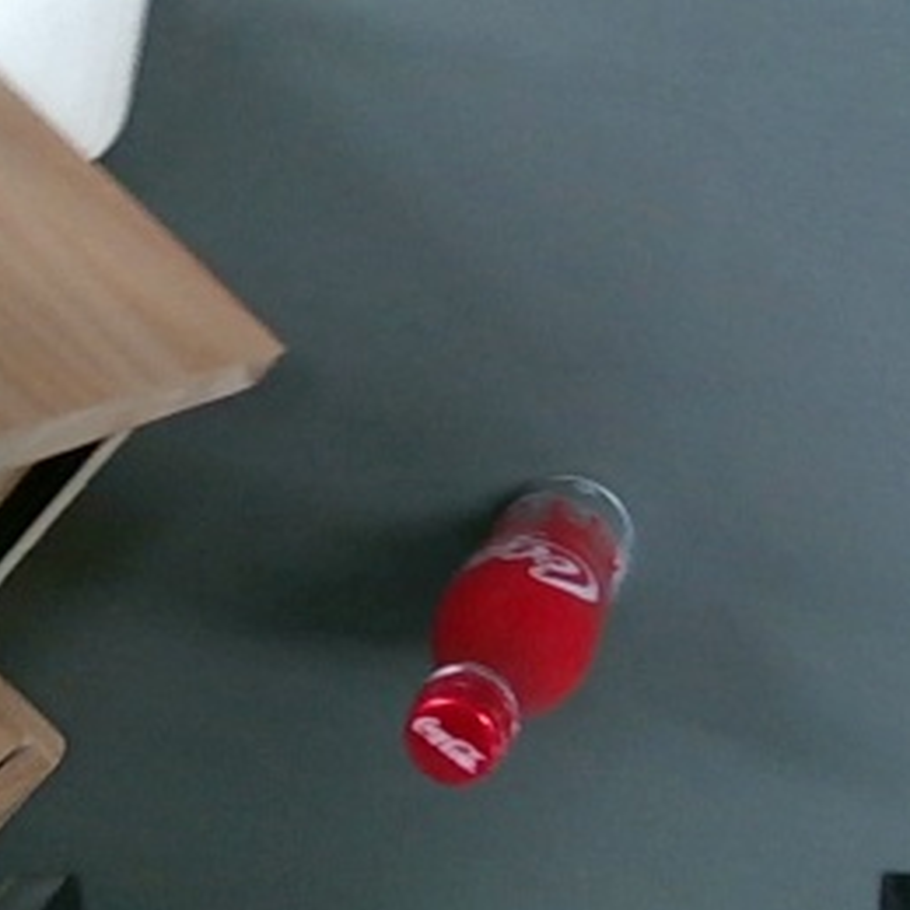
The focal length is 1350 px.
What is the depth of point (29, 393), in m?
0.26
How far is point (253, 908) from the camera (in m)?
0.61
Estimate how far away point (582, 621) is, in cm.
43.4
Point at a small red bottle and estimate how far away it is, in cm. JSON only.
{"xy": [523, 603], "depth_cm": 42.1}
